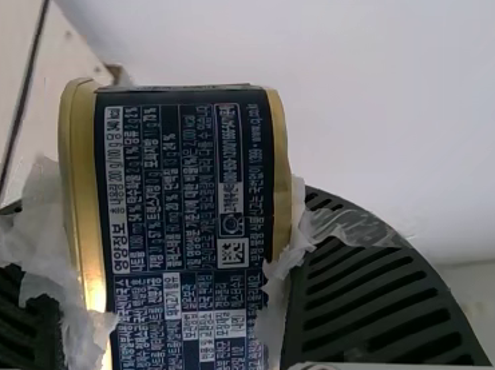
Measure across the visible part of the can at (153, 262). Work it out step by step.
Physical size ≈ 4.1 cm
Endpoints: (78, 269), (279, 251)
Size in the image = √((279 - 78)² + (269 - 251)²) = 202 px
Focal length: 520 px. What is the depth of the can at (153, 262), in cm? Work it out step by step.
Depth = focal length · physical size / size in the image = 520 · 4.1 / 202 = 10.6 cm
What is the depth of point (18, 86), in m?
0.665
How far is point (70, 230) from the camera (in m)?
0.105
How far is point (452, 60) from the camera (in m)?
0.700
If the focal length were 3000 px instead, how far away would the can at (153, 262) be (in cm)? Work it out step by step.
Depth = focal length · physical size / size in the image = 3000 · 4.1 / 202 = 60.9 cm
